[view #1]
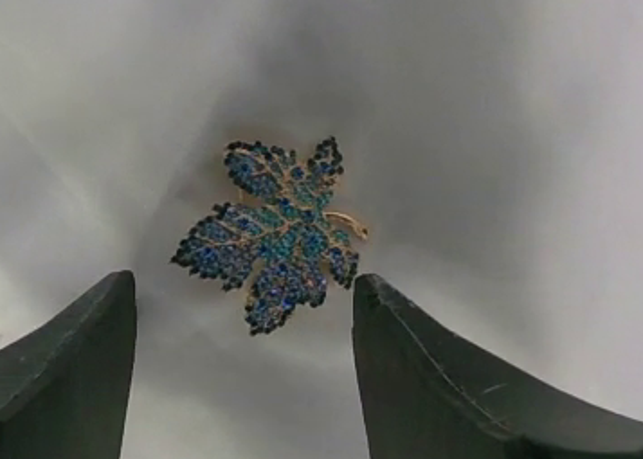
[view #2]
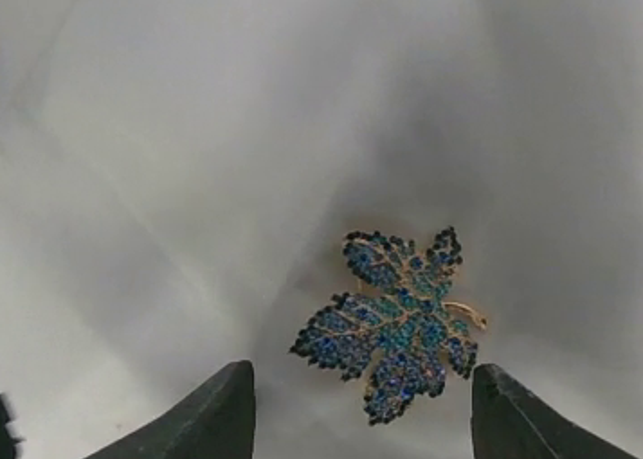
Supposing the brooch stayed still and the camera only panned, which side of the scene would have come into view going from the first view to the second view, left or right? left
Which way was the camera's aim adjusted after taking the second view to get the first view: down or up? down
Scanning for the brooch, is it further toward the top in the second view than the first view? no
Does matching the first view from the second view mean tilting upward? no
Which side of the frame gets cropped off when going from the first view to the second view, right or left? right
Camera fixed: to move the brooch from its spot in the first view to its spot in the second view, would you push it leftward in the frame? no
